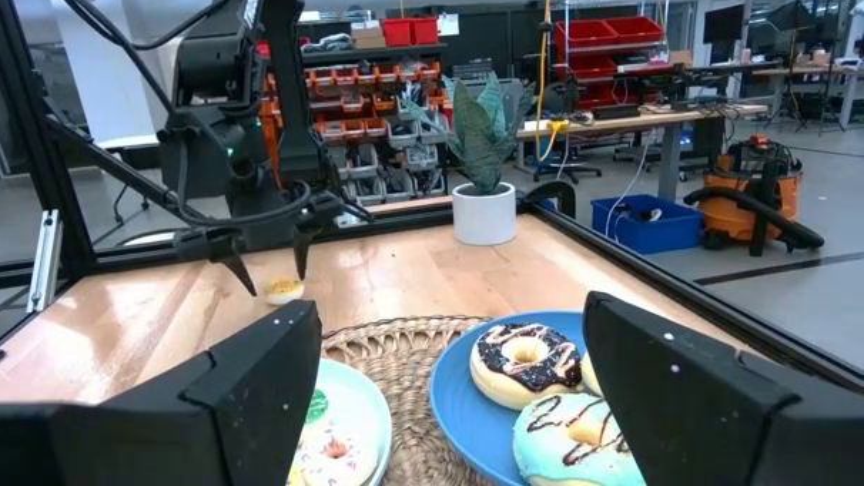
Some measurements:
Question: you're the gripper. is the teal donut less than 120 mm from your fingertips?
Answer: Nope

